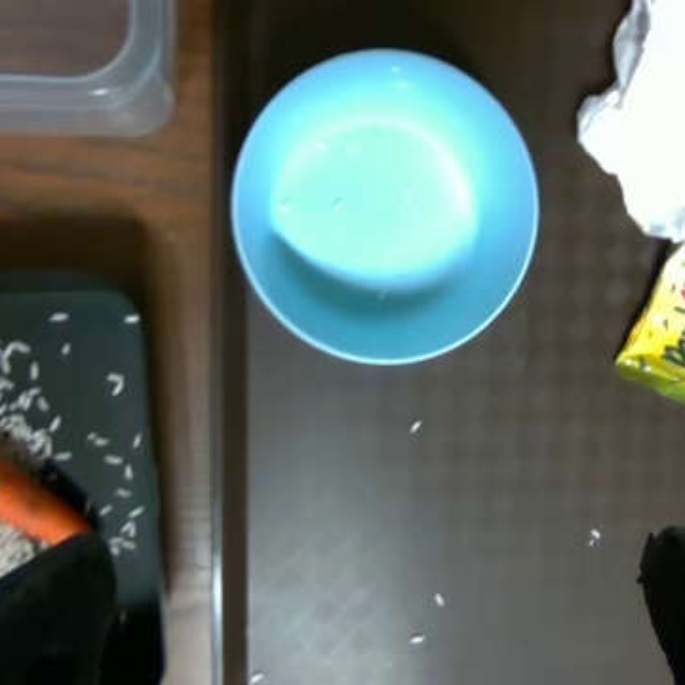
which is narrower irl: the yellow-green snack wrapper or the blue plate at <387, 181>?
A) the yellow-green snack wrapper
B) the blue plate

A

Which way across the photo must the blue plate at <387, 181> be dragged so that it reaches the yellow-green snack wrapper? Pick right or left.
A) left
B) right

B

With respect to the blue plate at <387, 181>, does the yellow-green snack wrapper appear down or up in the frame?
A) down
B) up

A

